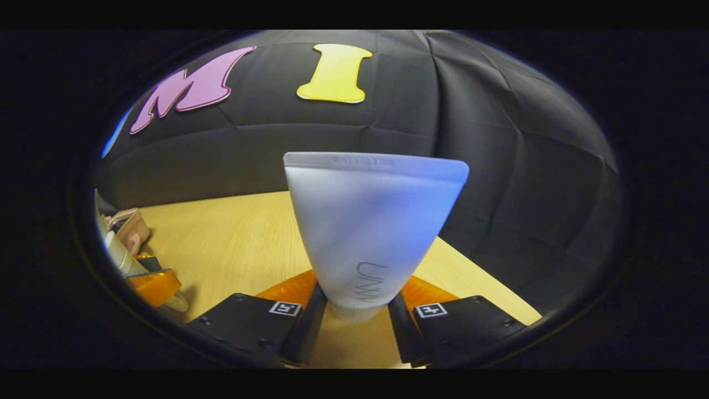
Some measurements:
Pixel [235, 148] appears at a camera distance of 11.1 inches.
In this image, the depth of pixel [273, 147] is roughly 13.1 inches.
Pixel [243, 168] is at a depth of 13.0 inches.
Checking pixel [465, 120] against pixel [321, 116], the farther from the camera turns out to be pixel [465, 120].
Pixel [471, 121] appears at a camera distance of 14.5 inches.
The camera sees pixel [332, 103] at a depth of 12.5 inches.
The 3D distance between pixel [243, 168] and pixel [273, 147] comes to 3.8 inches.
